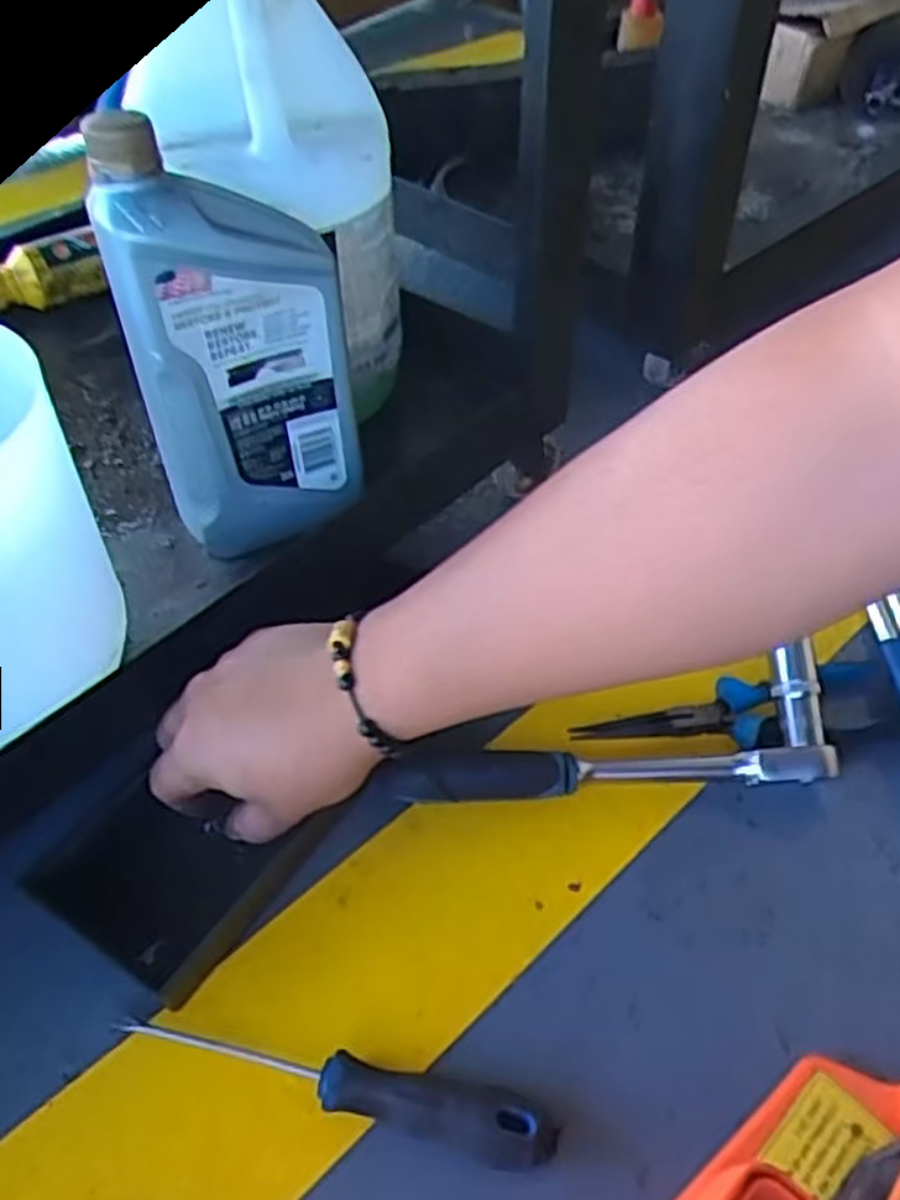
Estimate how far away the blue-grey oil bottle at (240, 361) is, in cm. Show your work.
Opposite edges: (124, 110), (254, 553)
Real span ≈ 24.1 cm
Span in the image = √((254 - 124)² + (553 - 110)²) = 462 px
Focal length ≈ 930 px
Distance = focal length · real span / span in the image = 930 · 24.1 / 462 = 48.5 cm
